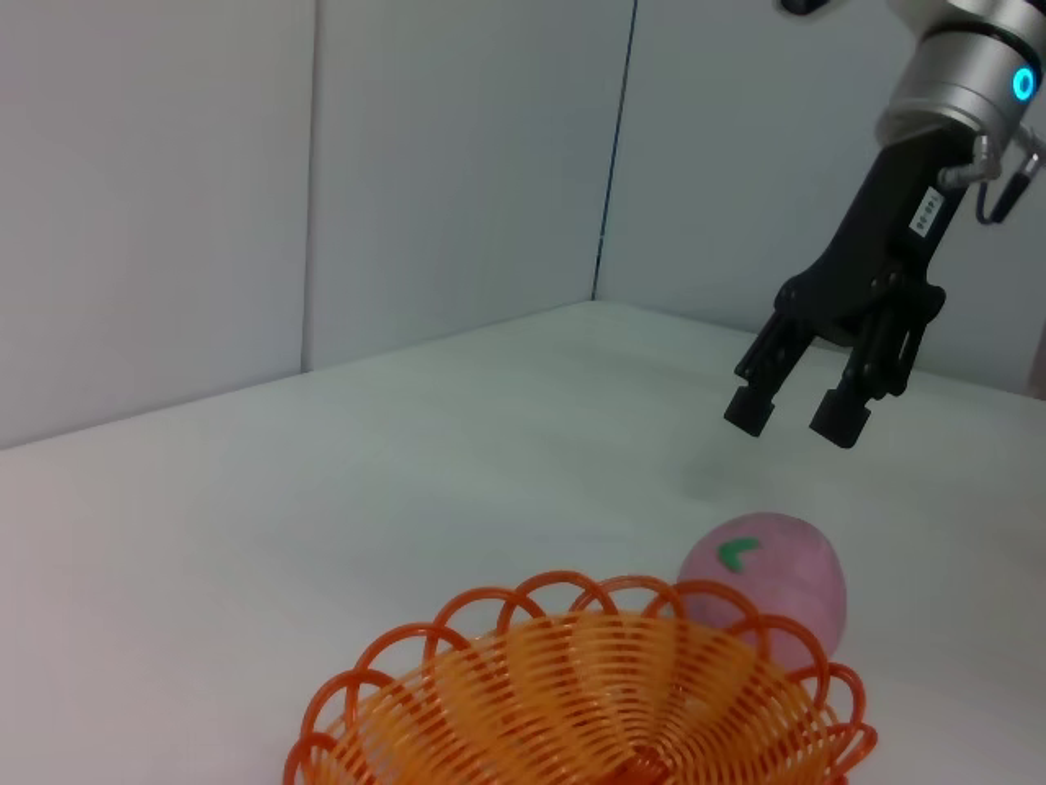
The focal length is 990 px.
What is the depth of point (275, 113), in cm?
55.6
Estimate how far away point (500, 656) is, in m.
0.320
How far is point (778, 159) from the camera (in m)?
0.821
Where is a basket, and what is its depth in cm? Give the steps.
Pixel: (605, 694)
Edges: (334, 678), (857, 678)
Size in pixels = 857 - 334 = 523 px
Physical size ≈ 16.2 cm
Depth = focal length · physical size / size in pixels = 990 · 16.2 / 523 = 30.7 cm
